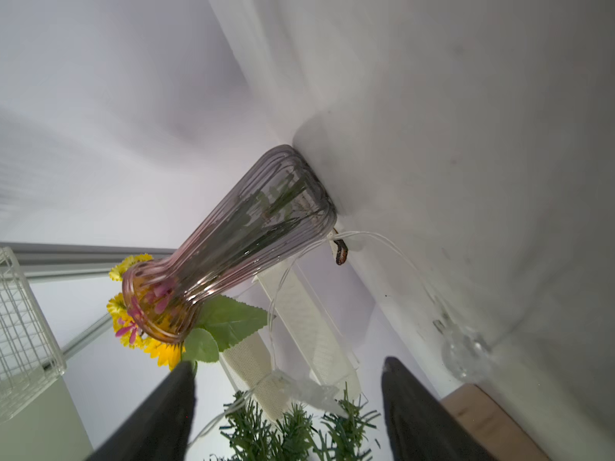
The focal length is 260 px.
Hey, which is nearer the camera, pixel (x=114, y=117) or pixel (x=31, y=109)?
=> pixel (x=31, y=109)
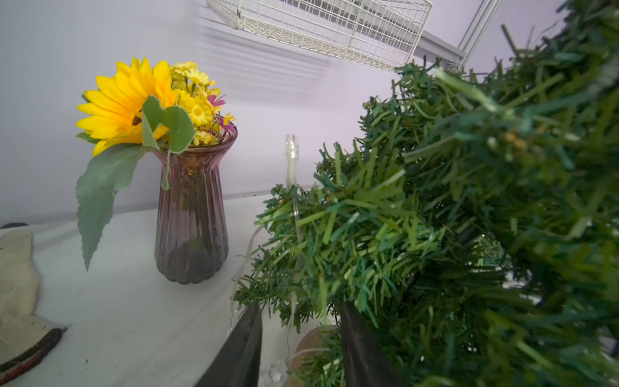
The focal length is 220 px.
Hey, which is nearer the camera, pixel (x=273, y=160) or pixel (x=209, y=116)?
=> pixel (x=209, y=116)
